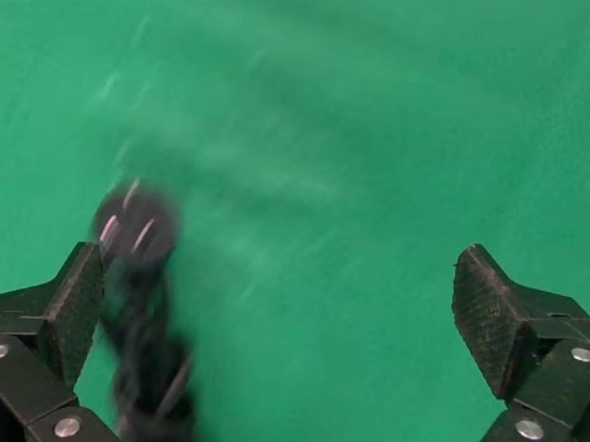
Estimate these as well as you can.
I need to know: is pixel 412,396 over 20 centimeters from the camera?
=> Yep
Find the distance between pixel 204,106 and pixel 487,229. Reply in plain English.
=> Pixel 204,106 and pixel 487,229 are 14.1 centimeters apart.
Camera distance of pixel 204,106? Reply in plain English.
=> Along the camera's viewing axis, pixel 204,106 is 25.1 centimeters out.
